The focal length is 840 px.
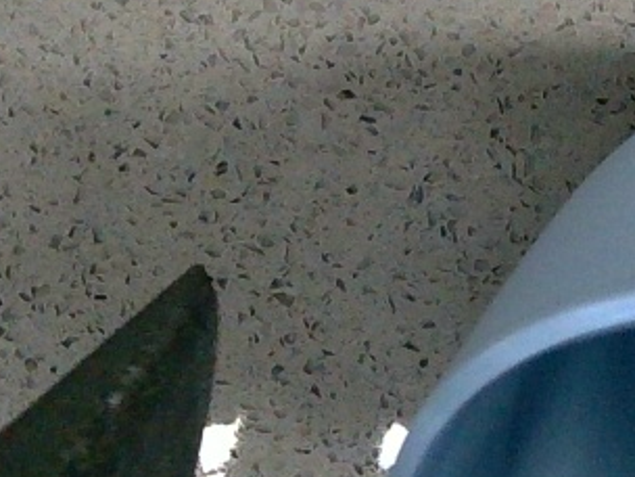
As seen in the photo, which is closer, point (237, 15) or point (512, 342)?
point (512, 342)

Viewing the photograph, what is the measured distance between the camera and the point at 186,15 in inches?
6.63

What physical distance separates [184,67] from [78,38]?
2.2 centimetres

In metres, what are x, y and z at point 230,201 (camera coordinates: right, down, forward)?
(-0.017, -0.008, 0.170)

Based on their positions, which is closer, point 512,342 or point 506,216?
point 512,342

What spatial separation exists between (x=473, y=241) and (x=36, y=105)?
0.299ft

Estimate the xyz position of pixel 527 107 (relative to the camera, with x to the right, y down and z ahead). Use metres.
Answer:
(0.043, -0.027, 0.168)

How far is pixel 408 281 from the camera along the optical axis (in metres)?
0.170

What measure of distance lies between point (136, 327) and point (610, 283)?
0.159 ft

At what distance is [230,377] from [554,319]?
0.104m

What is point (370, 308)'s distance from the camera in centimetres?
17.0

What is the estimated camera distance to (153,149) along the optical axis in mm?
169

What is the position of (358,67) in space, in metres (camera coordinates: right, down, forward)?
(0.008, -0.035, 0.168)

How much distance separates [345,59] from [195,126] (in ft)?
0.109

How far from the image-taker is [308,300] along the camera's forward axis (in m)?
0.170

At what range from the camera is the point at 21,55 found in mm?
169

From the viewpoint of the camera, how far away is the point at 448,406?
0.084m

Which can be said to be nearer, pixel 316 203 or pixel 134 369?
pixel 134 369

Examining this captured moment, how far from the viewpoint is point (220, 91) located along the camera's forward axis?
169mm

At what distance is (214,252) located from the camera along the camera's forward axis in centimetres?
17.0
